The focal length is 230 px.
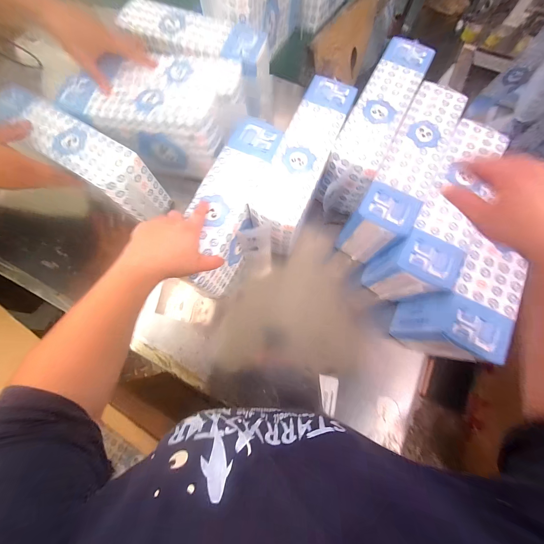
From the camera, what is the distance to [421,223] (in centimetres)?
36.8

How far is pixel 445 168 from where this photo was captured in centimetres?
38.6

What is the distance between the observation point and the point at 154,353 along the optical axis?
18.23 inches

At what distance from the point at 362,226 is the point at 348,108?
0.748 feet

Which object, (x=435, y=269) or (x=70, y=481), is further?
(x=435, y=269)

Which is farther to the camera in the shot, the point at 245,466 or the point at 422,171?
the point at 422,171

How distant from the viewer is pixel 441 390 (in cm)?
45.2

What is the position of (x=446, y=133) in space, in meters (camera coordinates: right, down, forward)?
(0.311, -0.245, 0.406)

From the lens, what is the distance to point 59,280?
520mm

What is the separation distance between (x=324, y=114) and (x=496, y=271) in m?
0.383

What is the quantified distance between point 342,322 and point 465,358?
0.349 meters

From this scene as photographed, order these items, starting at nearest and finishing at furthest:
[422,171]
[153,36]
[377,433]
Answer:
[422,171]
[377,433]
[153,36]

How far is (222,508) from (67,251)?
0.609 meters

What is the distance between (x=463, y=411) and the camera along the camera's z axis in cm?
42.8

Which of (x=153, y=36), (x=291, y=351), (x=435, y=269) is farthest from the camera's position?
(x=291, y=351)

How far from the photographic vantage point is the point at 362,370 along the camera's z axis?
23.88 inches

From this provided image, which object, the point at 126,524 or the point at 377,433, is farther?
the point at 377,433

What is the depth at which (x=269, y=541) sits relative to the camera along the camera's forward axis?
15.0 cm

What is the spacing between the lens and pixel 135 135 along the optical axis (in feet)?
1.488

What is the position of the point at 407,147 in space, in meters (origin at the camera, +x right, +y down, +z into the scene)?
(0.237, -0.217, 0.399)

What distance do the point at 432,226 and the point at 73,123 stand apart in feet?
2.146

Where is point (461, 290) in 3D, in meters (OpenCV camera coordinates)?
(0.283, 0.028, 0.341)

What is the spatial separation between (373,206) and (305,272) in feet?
1.042
